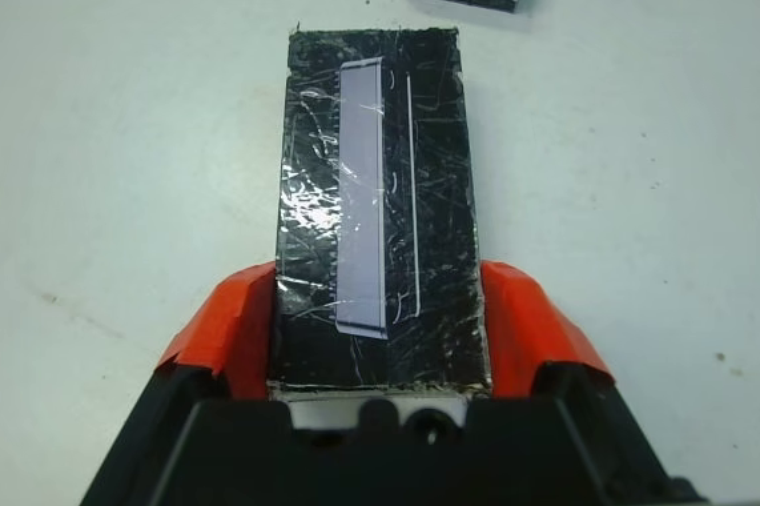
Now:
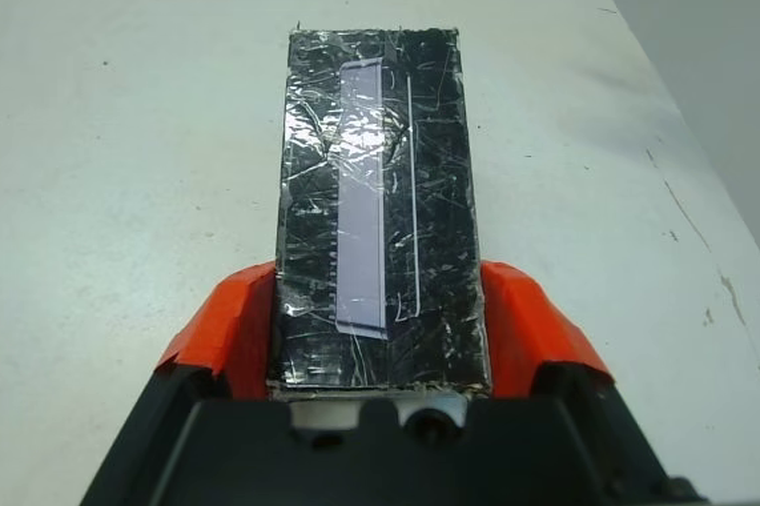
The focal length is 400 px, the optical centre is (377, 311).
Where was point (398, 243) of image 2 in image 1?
moved
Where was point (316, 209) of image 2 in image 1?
moved
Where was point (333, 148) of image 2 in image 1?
moved
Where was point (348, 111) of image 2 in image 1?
moved
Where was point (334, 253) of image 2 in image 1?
moved
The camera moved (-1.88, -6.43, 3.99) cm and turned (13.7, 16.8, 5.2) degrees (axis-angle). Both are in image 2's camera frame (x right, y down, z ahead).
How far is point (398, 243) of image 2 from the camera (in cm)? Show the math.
Same point in image 1: it moved, so can't triangulate
Depth by eye ≈ 11.5 cm
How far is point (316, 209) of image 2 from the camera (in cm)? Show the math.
Same point in image 1: it moved, so can't triangulate
Depth by eye ≈ 11.8 cm
